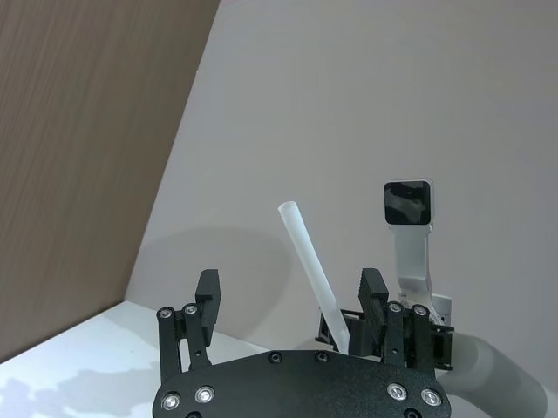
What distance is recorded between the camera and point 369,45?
0.694 m

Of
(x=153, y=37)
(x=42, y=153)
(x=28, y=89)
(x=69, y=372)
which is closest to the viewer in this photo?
(x=28, y=89)

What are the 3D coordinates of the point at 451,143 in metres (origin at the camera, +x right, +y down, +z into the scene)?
(0.341, -0.133, 0.671)

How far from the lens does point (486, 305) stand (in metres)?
0.653

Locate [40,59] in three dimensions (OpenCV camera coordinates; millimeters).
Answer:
(-239, -152, 341)

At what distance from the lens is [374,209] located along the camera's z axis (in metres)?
0.701

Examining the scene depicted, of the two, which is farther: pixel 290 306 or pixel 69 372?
pixel 290 306

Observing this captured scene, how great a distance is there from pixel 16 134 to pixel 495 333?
810 mm

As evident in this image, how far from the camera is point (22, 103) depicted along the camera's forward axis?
33.6cm

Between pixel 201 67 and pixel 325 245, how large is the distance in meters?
0.462

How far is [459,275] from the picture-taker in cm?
66.2

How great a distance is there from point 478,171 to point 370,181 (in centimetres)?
20.5

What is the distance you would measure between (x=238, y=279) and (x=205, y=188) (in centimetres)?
20.6

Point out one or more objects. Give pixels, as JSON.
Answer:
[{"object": "straw", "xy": [310, 261]}]

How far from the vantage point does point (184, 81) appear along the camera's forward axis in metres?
0.688

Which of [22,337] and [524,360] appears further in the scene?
[524,360]

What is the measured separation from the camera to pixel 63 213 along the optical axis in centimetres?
45.3

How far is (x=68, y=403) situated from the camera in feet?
1.300
